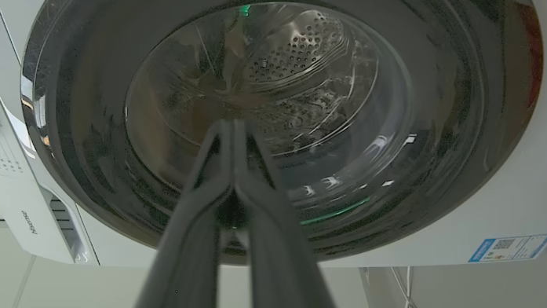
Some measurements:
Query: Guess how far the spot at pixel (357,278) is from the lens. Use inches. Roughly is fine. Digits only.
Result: 60
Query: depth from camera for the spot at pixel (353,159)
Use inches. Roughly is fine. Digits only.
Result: 19
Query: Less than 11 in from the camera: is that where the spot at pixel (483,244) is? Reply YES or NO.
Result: NO
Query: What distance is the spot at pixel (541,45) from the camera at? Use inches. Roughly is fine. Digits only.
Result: 14
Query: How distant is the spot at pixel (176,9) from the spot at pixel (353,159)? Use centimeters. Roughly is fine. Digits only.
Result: 30
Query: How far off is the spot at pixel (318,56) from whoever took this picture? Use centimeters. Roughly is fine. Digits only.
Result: 41
